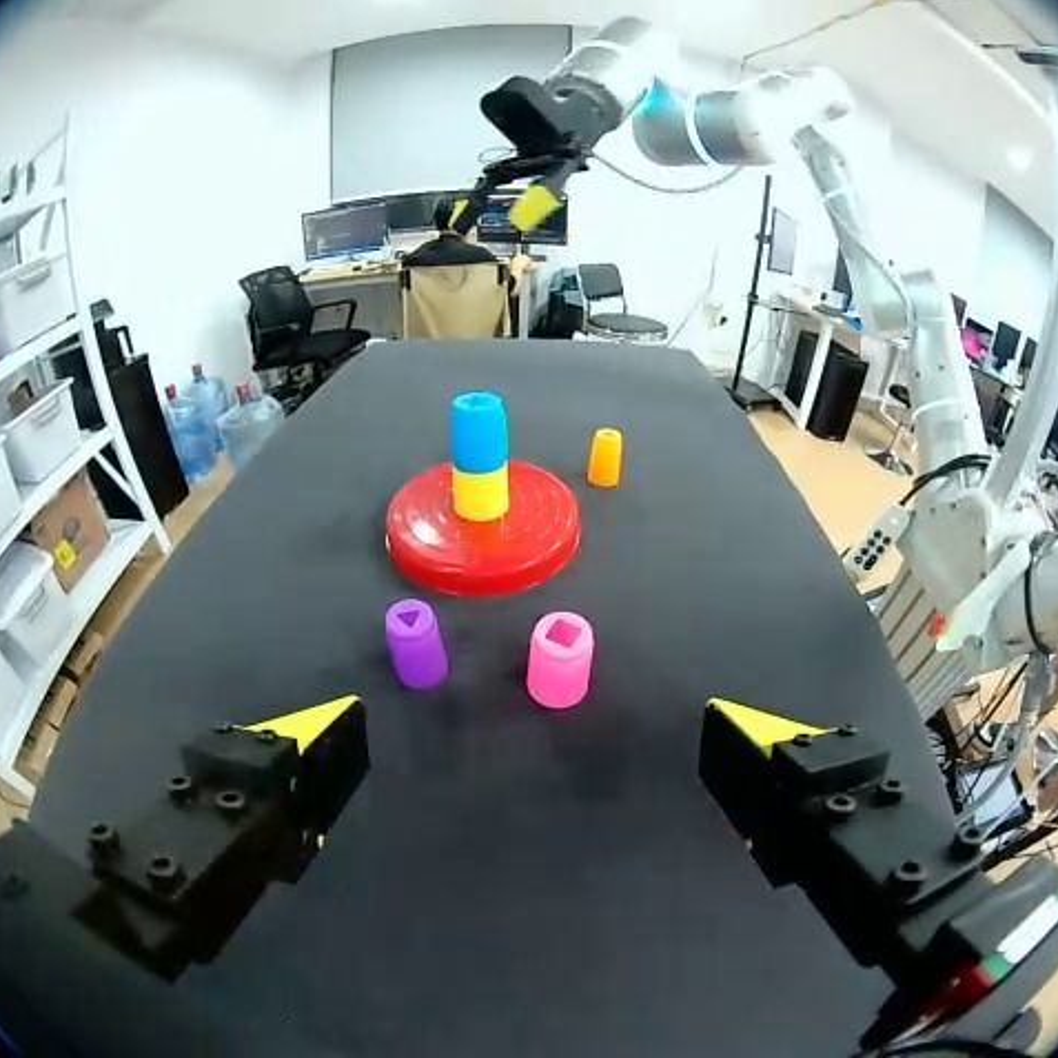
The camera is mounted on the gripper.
the pink cylinder range from camera: 26 centimetres
the pink cylinder physical width: 4 centimetres
